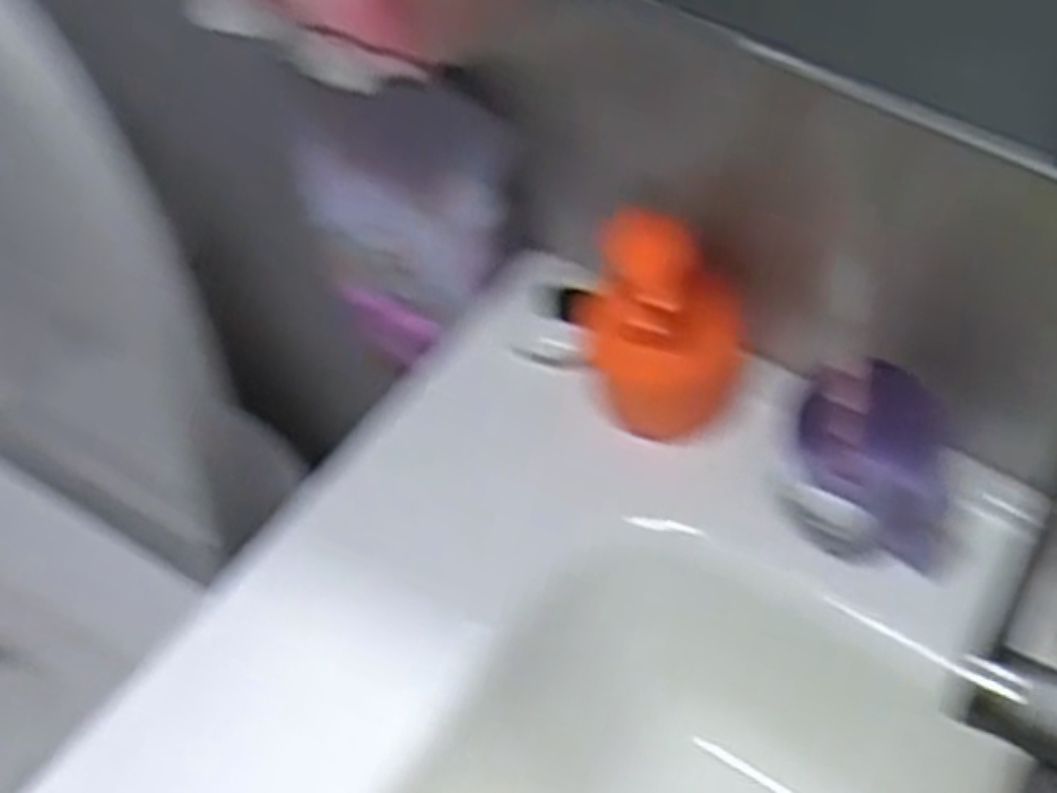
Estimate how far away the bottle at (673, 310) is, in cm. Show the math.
Endpoints: (661, 212), (663, 443)
True size ≈ 12.1 cm
Apparent size = √((663 - 661)² + (443 - 212)²) = 231 px
Focal length ≈ 1310 px
Distance = focal length × true size / apparent size = 1310 × 12.1 / 231 = 68.6 cm
